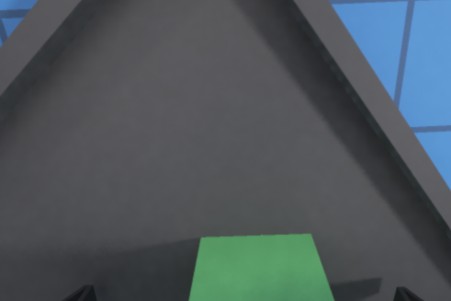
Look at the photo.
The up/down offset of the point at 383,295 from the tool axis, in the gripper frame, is 0.7 cm down.
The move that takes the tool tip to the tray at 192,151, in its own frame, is 1.6 cm to the left, 5.1 cm up and 0.4 cm forward.
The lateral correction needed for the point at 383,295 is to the right.
